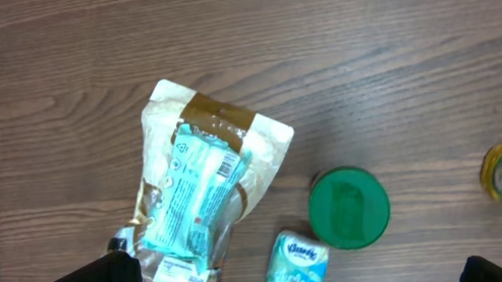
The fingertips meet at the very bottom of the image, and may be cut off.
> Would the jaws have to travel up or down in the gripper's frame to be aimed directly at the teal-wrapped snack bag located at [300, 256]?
Down.
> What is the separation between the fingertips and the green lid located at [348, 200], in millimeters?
172 millimeters.
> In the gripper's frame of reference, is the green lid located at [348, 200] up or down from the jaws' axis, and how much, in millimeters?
76 millimeters down.
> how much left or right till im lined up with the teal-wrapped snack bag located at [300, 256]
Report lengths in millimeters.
5 millimeters to the right.
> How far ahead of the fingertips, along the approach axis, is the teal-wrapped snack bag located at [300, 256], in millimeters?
178 millimeters.
